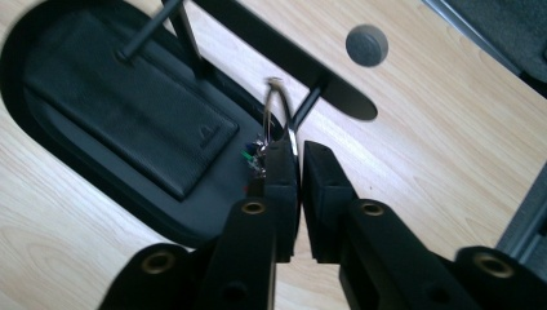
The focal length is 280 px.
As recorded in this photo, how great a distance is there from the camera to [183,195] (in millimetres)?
274

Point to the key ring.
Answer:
[278, 110]

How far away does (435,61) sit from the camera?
1.039 feet

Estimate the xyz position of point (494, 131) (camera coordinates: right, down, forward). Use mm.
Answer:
(257, -29, 321)

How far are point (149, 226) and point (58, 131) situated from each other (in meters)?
0.129

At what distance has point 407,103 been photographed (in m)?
0.312

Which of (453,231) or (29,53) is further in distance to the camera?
(453,231)

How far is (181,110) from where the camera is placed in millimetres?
281

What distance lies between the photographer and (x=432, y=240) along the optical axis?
1.006 ft

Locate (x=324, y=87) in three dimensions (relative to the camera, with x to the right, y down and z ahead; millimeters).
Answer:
(21, -28, 115)

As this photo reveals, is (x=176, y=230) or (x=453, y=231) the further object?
(x=453, y=231)

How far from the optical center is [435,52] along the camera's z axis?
0.317 m

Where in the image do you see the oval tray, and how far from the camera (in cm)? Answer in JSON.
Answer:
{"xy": [39, 129], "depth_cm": 27.1}

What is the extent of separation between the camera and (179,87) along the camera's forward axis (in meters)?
0.282

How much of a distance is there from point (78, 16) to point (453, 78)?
0.406m

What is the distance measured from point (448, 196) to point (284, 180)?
0.301 meters

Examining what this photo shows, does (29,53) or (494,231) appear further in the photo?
(494,231)

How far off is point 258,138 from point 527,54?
4.374ft

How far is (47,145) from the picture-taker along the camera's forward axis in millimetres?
272
